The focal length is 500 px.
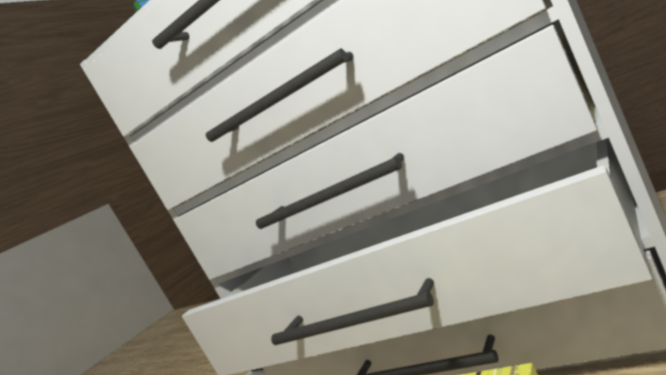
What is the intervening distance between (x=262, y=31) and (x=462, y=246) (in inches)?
10.04

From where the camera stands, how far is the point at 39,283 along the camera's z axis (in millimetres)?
1471

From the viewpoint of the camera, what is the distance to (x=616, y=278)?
325 millimetres

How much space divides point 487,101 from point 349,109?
11.8 cm

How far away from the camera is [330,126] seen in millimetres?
464

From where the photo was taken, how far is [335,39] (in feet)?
1.377

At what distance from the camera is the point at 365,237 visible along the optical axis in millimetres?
630

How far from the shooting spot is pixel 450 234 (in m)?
0.369

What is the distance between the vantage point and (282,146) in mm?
480

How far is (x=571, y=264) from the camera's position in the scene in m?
0.336

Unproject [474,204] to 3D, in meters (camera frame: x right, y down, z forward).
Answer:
(0.160, 0.019, 0.550)

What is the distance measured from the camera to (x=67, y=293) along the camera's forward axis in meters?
1.509

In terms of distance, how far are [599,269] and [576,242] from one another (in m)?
0.025

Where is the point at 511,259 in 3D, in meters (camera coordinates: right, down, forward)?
(0.130, 0.053, 0.354)

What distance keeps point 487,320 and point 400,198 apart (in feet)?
0.451

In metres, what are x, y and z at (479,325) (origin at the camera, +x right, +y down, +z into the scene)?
(0.136, 0.128, 0.450)

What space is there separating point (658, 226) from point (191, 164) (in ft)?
1.441
